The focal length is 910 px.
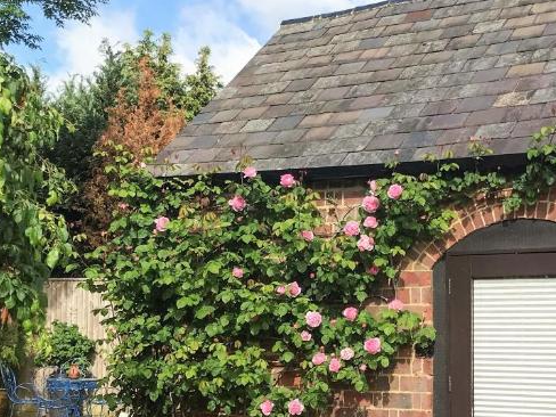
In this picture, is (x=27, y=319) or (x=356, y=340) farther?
(x=356, y=340)

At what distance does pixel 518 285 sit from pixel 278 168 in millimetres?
2350

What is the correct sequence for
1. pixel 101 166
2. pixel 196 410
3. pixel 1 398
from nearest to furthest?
pixel 196 410 < pixel 1 398 < pixel 101 166

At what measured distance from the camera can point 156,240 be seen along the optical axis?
8455 mm

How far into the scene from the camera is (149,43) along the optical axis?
22.9 metres

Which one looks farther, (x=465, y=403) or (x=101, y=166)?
(x=101, y=166)

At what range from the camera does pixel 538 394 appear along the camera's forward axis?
6.85 m

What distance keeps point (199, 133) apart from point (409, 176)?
8.65 ft

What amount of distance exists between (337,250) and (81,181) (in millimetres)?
14246

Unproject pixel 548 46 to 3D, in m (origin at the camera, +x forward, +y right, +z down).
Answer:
(8.07, 2.37, -1.41)

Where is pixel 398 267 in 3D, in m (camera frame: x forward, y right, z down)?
(7.50, 0.99, 0.49)

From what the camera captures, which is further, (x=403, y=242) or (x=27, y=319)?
(x=403, y=242)

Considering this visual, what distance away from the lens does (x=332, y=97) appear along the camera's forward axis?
8870mm

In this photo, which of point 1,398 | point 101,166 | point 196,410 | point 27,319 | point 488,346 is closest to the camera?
point 27,319

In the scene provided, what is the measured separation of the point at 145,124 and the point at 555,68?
43.5 ft

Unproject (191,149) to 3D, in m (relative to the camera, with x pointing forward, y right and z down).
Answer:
(9.01, -0.84, -0.56)

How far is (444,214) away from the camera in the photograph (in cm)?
721

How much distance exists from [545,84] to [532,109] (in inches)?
15.0

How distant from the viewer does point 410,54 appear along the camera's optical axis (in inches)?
355

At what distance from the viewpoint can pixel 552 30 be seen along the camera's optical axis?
8.29 m

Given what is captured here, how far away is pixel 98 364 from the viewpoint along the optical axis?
52.8 feet

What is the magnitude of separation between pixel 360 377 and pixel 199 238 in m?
1.94

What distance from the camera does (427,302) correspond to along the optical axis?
736 cm
